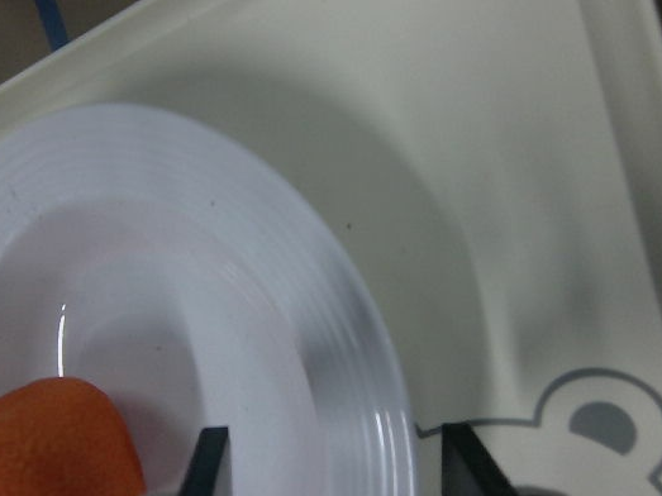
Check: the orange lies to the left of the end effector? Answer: yes
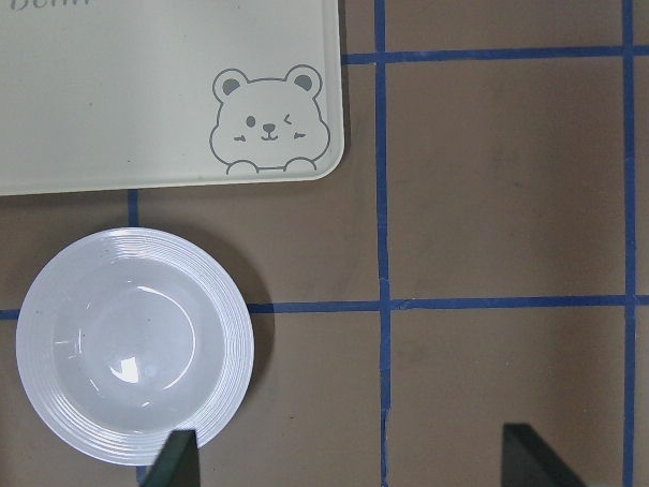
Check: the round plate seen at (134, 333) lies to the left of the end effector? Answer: yes
